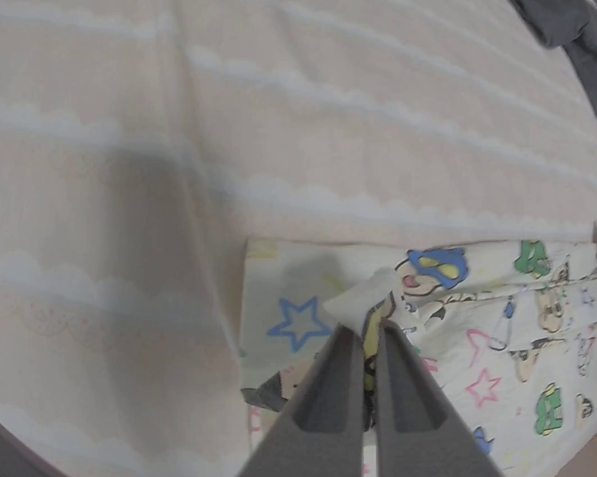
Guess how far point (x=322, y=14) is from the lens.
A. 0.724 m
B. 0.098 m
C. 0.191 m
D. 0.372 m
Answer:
C
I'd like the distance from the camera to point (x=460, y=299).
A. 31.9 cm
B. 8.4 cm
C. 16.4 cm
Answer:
C
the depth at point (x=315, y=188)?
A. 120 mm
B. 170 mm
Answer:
B
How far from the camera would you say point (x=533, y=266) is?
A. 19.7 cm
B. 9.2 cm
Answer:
A
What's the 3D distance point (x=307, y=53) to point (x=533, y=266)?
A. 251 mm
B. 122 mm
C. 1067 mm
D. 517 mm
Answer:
A
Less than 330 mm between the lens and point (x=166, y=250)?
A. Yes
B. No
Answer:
A
